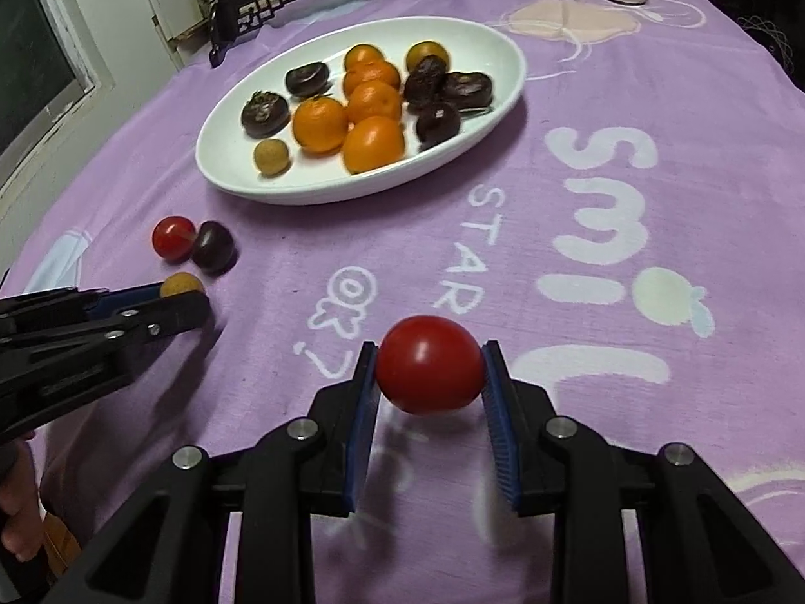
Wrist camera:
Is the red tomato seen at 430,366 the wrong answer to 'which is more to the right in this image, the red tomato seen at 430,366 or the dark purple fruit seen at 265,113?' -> no
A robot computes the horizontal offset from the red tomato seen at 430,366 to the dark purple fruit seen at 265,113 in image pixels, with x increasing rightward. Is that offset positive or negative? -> negative
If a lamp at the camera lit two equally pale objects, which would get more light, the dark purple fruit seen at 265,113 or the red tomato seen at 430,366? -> the red tomato
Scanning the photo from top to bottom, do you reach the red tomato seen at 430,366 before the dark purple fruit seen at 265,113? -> no
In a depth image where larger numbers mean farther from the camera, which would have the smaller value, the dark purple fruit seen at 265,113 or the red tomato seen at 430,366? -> the red tomato
